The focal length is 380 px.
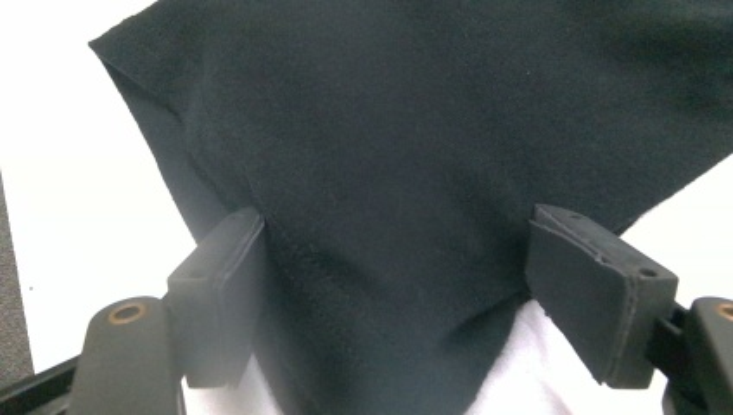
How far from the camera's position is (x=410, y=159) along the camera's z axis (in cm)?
11.6

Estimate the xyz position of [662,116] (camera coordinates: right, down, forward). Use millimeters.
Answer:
(97, -30, 121)

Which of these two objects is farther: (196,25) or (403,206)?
(196,25)

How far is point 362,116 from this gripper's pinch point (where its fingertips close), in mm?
41

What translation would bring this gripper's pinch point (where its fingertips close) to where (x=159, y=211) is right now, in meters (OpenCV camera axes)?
(-0.071, -0.007, 0.001)

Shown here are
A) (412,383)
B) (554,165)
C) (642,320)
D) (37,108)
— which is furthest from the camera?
(37,108)

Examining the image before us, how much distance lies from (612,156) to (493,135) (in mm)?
36

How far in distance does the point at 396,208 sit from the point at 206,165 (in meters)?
0.058

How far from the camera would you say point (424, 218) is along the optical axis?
107 millimetres

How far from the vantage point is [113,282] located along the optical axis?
102 millimetres

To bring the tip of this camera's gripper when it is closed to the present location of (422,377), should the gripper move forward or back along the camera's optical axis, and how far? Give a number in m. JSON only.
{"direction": "back", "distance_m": 0.022}

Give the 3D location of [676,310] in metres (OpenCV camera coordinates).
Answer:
(0.053, 0.017, 0.064)

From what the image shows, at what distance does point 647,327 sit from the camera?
0.063 metres

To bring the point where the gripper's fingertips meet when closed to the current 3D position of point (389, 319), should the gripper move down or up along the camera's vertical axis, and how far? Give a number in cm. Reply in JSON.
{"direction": "down", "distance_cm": 2.0}

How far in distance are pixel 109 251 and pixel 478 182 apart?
10.8 cm

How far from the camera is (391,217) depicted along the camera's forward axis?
107 mm

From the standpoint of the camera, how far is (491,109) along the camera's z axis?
0.406ft

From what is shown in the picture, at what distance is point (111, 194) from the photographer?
0.381 ft

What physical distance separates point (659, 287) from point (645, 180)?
0.061 m

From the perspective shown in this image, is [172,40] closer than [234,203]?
No

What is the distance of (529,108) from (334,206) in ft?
0.240

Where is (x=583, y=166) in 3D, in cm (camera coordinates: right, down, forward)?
(6.6, -1.3, 11.3)

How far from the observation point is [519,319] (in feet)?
0.311

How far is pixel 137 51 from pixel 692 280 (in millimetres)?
192

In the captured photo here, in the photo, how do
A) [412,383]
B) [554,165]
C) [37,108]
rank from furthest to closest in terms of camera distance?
1. [37,108]
2. [554,165]
3. [412,383]

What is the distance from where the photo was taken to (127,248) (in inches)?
4.21
